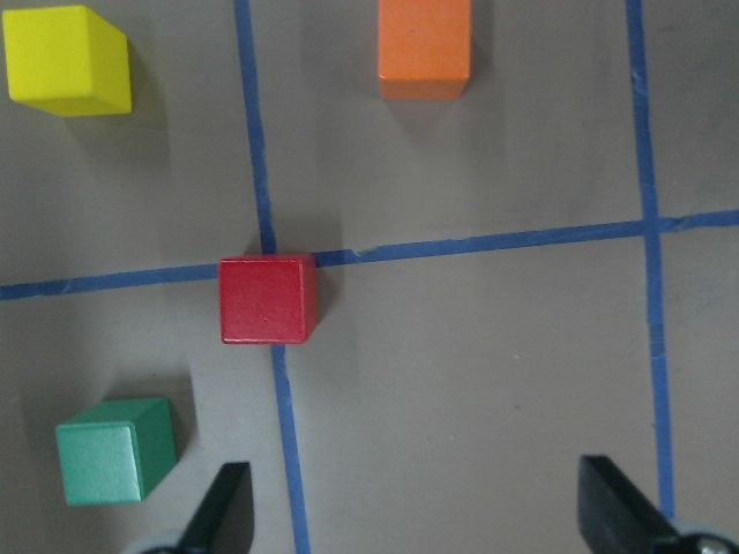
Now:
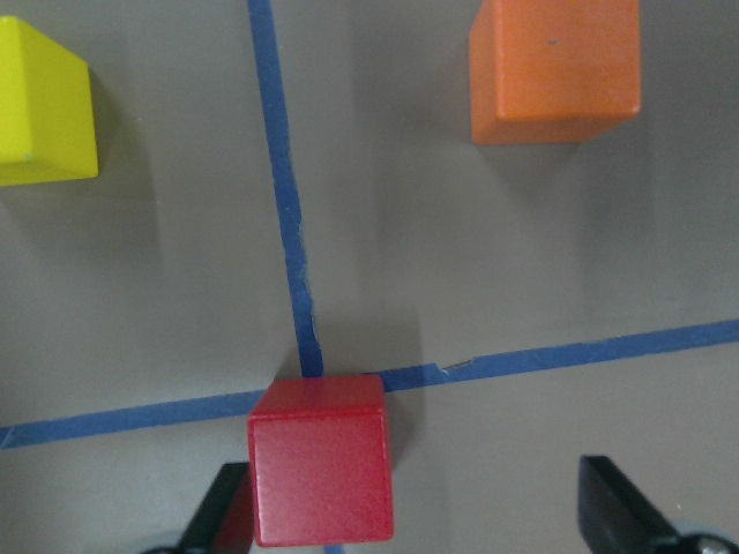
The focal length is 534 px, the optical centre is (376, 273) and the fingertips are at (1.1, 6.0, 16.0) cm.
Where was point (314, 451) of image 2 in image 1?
[258, 285]
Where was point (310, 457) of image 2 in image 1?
[255, 288]
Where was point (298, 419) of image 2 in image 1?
[249, 264]
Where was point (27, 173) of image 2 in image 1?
[87, 107]
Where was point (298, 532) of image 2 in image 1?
[246, 334]
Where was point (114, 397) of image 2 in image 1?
[138, 262]
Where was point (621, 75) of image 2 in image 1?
[457, 53]
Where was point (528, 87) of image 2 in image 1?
[398, 59]
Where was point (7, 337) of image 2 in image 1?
[68, 219]
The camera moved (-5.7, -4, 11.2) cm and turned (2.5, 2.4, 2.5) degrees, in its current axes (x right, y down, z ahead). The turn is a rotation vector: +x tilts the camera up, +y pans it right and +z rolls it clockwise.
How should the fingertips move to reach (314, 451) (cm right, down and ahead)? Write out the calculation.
In image 1: (258, 285)
Lens distortion: small
Corrected for the turn = (258, 285) rotated by (-2.5, -2.4, -2.5) degrees = (235, 314)
Disparity in y = 314 − 451 = -137 px
Pixels from centre = 314 − 273 = 41 px
Depth = (focal length × move down − pixels from centre × move ahead) ÷ disparity = (534 × (-4) − 41 × 11.2) ÷ (-137) = (-2136 − 459.2) ÷ (-137) = -2595.2 ÷ (-137) = 18.9 cm
Right of the camera = (x − centre x) × depth ÷ focal length = (314 − 376) × 18.9 ÷ 534 = -2.2 cm
Down from the camera = (y − centre y) × depth ÷ focal length = (451 − 273) × 18.9 ÷ 534 = 6.3 cm
From the fingertips = (right, down, depth) − fingertips = (-2.2, 6.3, 18.9) − (1.1, 6.0, 16.0) = (-3.3, 0.3, 2.9) cm
Would the fingertips close on that exact spot? no
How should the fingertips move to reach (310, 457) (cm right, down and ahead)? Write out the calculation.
In image 1: (255, 288)
Lens distortion: small
Corrected for the turn = (255, 288) rotated by (-2.5, -2.4, -2.5) degrees = (232, 317)
Disparity in y = 317 − 457 = -140 px
Pixels from centre = 317 − 273 = 44 px
Depth = (focal length × move down − pixels from centre × move ahead) ÷ disparity = (534 × (-4) − 44 × 11.2) ÷ (-140) = (-2136 − 492.8) ÷ (-140) = -2628.8 ÷ (-140) = 18.8 cm
Right of the camera = (x − centre x) × depth ÷ focal length = (310 − 376) × 18.8 ÷ 534 = -2.3 cm
Down from the camera = (y − centre y) × depth ÷ focal length = (457 − 273) × 18.8 ÷ 534 = 6.5 cm
From the fingertips = (right, down, depth) − fingertips = (-2.3, 6.5, 18.8) − (1.1, 6.0, 16.0) = (-3.4, 0.5, 2.8) cm
Would the fingertips close on that exact spot? no
